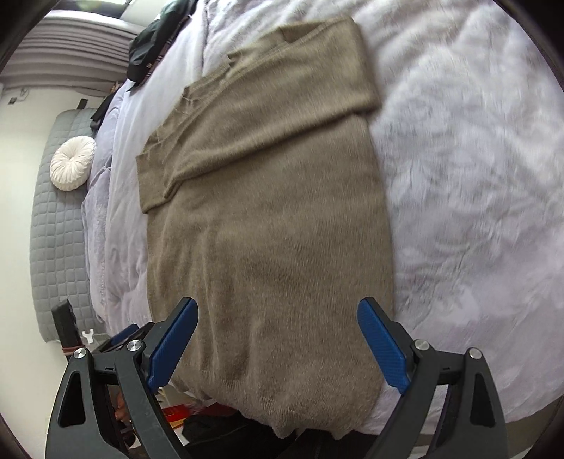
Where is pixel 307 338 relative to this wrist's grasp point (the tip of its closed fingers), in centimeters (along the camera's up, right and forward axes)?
(-5.3, 2.7, 4.9)

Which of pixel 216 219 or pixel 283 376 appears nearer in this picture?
pixel 283 376

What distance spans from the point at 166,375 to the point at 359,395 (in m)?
0.162

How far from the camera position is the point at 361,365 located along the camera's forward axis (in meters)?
0.146

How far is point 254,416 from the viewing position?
0.655ft

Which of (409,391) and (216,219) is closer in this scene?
(409,391)

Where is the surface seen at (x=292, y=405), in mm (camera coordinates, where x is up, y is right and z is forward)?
(-173, 17, 174)

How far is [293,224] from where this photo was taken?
0.199 m

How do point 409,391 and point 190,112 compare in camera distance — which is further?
point 190,112

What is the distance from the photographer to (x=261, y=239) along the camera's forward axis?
0.222 metres

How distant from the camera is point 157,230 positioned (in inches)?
13.57

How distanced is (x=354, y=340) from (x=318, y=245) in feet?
0.283

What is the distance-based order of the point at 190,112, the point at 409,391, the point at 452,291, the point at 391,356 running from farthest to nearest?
the point at 190,112
the point at 452,291
the point at 391,356
the point at 409,391

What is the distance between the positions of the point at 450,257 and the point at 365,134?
0.411 ft

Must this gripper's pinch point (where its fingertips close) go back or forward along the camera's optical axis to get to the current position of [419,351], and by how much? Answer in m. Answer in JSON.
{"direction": "back", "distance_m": 0.070}

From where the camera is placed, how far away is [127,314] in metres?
0.465

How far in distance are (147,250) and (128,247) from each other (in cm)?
11.4

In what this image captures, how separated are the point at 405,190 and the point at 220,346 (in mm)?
257

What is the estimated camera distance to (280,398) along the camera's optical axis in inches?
7.18

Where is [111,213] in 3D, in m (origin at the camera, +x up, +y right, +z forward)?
(0.074, -0.480, 0.495)

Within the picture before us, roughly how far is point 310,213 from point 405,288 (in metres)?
0.105

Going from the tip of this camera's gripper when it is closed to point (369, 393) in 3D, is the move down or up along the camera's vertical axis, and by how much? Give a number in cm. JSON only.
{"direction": "down", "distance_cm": 9.7}

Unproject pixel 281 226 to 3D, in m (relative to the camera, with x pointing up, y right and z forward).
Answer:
(0.011, 0.005, 0.207)

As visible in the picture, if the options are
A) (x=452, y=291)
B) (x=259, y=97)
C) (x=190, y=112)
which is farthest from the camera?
(x=190, y=112)

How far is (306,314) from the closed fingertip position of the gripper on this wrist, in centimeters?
6.6

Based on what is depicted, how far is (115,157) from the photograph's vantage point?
0.563 meters

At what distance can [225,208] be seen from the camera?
0.256 m
